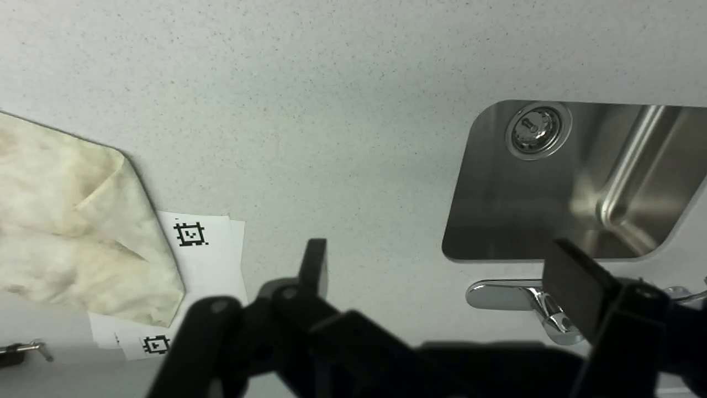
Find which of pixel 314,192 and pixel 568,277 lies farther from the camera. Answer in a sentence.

Pixel 314,192, it's more distant.

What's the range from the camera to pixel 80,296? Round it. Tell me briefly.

About 23 in from the camera.

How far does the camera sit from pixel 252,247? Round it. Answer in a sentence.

The camera is 23 in from pixel 252,247.

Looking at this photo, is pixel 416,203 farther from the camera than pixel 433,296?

Nope.

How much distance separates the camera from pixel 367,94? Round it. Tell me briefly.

Approximately 19 in.

